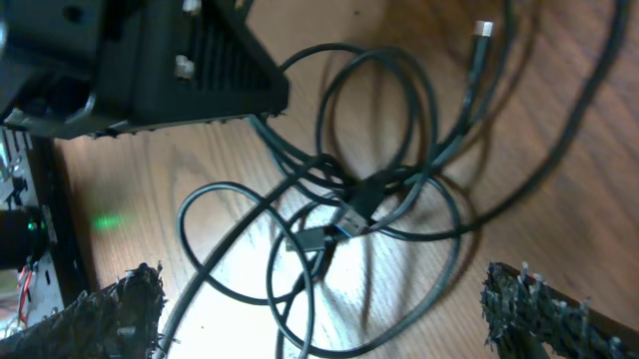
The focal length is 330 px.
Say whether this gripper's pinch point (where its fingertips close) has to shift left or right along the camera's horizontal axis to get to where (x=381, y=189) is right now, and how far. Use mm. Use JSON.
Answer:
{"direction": "right", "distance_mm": 38}

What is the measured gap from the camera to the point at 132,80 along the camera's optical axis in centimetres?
9.2

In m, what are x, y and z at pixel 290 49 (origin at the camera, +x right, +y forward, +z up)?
(-0.020, 0.242, 0.096)

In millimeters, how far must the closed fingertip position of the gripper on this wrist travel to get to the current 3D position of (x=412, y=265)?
115

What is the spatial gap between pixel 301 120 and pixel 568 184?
0.532ft

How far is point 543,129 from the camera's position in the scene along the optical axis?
0.168 m

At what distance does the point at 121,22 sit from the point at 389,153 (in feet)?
0.506

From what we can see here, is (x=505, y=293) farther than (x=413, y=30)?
No

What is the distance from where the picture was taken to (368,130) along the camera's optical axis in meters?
0.210

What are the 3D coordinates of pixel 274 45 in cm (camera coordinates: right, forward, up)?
(-3.3, 24.9, 10.2)

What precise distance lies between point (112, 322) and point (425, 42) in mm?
205

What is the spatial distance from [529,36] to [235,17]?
6.14 inches

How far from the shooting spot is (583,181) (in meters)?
0.159

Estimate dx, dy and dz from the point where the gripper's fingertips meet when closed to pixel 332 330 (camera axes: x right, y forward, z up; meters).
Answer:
(0.011, 0.117, -0.066)

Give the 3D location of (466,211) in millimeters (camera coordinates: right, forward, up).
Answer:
(84, 181, -19)

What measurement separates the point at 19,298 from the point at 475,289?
412 millimetres

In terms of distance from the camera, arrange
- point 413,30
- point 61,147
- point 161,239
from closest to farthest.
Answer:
point 413,30
point 161,239
point 61,147

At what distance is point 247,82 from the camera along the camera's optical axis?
0.432ft

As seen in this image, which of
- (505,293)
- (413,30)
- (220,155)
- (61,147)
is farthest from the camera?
(61,147)

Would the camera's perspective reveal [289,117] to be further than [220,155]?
No

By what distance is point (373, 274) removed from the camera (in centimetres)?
20.3

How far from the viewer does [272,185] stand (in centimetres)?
24.1

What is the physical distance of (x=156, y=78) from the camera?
96mm

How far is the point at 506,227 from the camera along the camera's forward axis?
172mm

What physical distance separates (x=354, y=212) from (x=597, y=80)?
0.454 feet

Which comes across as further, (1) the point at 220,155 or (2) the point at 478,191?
(1) the point at 220,155

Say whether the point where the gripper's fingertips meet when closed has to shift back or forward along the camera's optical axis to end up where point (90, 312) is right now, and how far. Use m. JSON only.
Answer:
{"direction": "back", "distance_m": 0.024}
